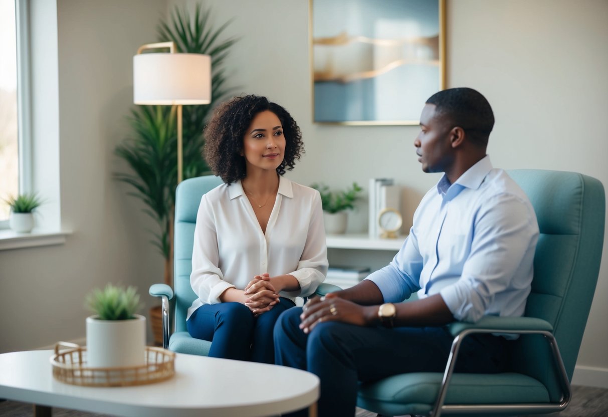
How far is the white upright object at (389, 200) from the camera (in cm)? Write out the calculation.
Edges: (394, 184), (394, 210)
Physical span ≈ 13.1 cm
Span in pixels = 210 - 184 = 26 px
Focal length ≈ 730 px
Distance = focal length · physical span / span in pixels = 730 · 13.1 / 26 = 367.8 cm
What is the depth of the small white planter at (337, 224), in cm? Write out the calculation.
Edges: (324, 222), (347, 222)
Physical span ≈ 12.6 cm
Span in pixels = 347 - 324 = 23 px
Distance = focal length · physical span / span in pixels = 730 · 12.6 / 23 = 399.9 cm
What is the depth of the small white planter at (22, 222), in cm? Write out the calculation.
Edges: (9, 222), (34, 222)
Physical span ≈ 12.7 cm
Span in pixels = 34 - 9 = 25 px
Distance = focal length · physical span / span in pixels = 730 · 12.7 / 25 = 370.8 cm
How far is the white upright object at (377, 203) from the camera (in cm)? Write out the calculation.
Edges: (377, 178), (376, 237)
Physical span ≈ 30.7 cm
Span in pixels = √((377 - 376)² + (237 - 178)²) = 59 px
Distance = focal length · physical span / span in pixels = 730 · 30.7 / 59 = 379.8 cm
